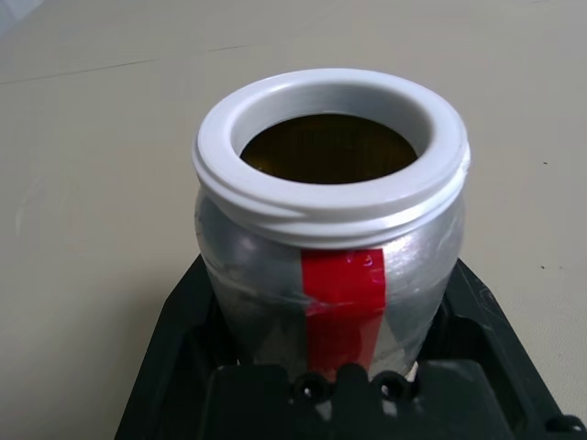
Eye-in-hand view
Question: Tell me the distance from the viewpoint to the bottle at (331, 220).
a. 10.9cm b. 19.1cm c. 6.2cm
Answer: c.

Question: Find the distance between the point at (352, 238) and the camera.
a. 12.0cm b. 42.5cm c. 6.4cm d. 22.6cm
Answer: c.

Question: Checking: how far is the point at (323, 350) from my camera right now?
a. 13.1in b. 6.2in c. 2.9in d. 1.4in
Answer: c.

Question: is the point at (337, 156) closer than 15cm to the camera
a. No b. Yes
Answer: b.

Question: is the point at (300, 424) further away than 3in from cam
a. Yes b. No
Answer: b.

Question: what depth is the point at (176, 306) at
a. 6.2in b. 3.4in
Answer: b.

